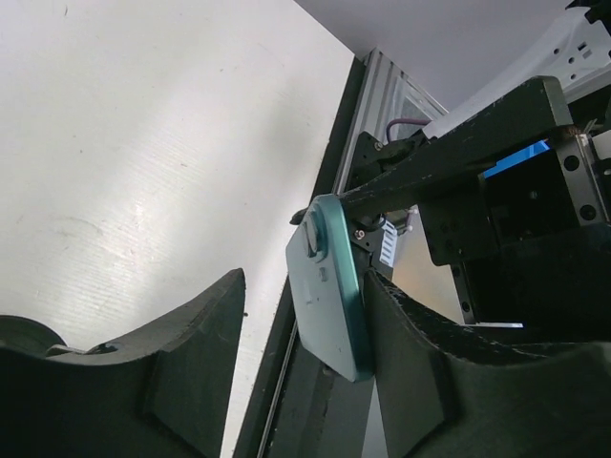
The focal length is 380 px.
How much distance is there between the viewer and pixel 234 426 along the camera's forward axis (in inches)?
15.12

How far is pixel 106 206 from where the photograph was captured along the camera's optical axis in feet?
1.206

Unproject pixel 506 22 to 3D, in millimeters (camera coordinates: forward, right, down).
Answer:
(625, 336, -359)

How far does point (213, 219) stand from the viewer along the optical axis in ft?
1.412

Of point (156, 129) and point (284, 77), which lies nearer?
point (156, 129)

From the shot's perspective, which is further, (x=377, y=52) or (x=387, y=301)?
(x=377, y=52)

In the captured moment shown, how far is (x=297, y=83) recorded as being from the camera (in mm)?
565

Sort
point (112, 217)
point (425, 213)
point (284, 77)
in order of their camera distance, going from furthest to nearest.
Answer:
point (284, 77)
point (112, 217)
point (425, 213)

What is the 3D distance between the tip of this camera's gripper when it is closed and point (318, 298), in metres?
0.021

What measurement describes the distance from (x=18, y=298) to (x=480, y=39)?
76.6cm

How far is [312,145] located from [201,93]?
0.170 m

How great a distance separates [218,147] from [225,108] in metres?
0.060

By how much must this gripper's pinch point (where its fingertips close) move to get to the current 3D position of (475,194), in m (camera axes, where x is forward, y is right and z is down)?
(0.037, 0.086, -0.038)

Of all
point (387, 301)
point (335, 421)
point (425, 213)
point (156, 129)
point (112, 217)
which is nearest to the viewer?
point (387, 301)

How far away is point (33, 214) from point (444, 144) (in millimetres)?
348

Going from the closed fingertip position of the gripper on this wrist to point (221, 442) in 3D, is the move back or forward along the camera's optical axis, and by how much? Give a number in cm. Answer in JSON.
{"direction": "back", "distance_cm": 3.2}

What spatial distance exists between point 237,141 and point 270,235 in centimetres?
12.7

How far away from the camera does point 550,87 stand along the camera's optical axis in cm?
13.9

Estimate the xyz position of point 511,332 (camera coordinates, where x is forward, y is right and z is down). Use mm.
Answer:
(159, 87, 42)

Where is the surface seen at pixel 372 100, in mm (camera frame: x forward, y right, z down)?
(662, 115, -238)

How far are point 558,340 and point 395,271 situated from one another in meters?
0.445

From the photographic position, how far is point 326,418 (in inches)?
17.48

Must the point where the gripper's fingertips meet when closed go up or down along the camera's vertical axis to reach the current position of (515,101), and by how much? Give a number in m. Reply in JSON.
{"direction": "up", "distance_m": 0.070}

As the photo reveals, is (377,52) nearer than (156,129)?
No

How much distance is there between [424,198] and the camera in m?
0.207

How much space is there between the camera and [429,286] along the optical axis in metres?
0.623

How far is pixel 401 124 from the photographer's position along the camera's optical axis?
696mm
